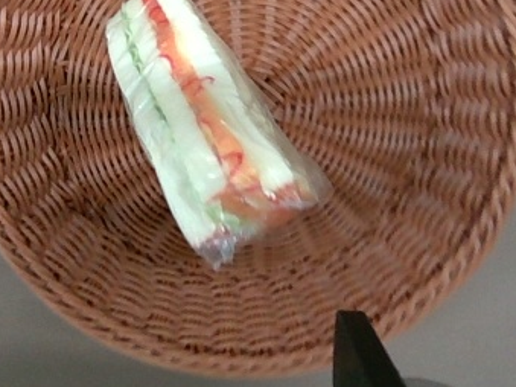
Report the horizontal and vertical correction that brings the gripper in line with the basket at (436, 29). Right 5.3 in and up 3.1 in
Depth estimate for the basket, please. About 12.5 in
